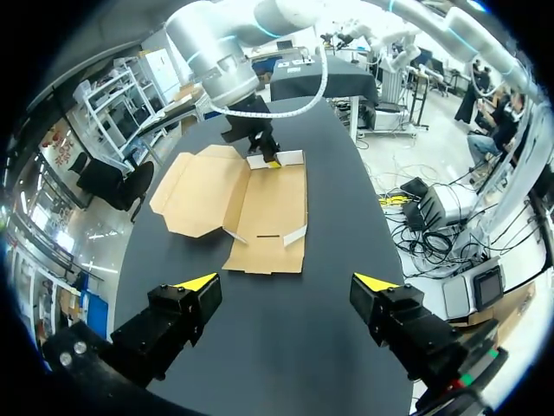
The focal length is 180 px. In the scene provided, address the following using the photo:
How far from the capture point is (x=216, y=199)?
1.107 ft

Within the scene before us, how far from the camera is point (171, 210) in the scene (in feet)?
1.015

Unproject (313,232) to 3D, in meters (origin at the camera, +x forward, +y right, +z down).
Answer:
(0.335, 0.053, 0.034)

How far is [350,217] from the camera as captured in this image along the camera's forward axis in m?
0.337

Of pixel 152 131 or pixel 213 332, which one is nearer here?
pixel 213 332

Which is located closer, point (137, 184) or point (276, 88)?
point (276, 88)

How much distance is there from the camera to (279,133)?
54.6 cm

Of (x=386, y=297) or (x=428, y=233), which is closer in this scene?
(x=386, y=297)

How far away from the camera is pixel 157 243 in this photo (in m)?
0.392

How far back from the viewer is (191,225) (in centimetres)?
29.8

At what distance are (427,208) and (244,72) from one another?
117.4cm

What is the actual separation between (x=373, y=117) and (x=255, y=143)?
160.6 centimetres

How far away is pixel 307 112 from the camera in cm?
60.3

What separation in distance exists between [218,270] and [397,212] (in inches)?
44.66

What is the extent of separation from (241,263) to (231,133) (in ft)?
0.866

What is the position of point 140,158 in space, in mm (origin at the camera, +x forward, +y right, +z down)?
(2206, -2391, -930)

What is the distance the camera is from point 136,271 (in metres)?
0.354
